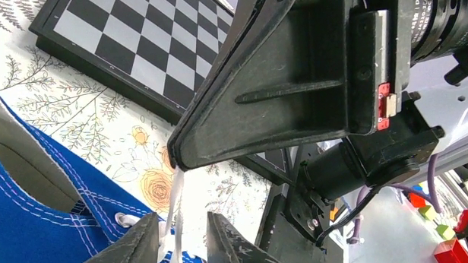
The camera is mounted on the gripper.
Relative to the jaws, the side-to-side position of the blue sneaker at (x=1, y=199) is 0.079 m left.
